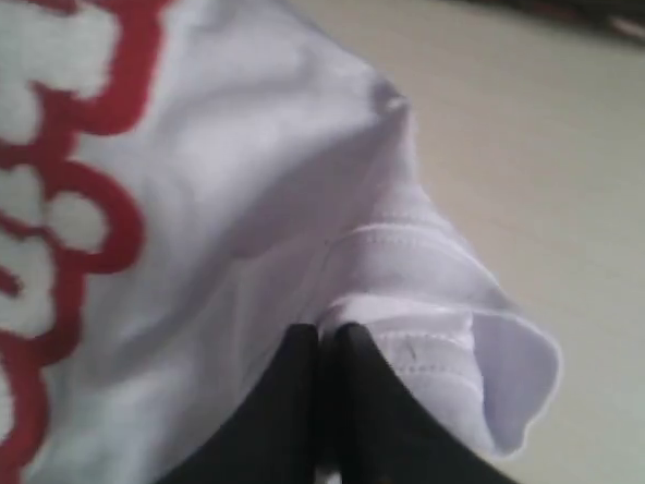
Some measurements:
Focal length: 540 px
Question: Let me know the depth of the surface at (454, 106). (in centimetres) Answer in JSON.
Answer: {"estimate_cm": 18.2}

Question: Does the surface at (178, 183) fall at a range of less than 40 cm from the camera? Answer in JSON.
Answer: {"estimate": true}

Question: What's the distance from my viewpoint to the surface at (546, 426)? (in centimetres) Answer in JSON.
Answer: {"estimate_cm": 18.4}

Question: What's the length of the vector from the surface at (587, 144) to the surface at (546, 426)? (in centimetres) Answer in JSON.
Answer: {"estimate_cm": 9.5}

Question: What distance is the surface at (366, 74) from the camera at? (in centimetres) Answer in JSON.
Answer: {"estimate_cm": 17.1}

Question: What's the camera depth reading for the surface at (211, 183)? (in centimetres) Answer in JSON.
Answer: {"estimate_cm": 17.3}

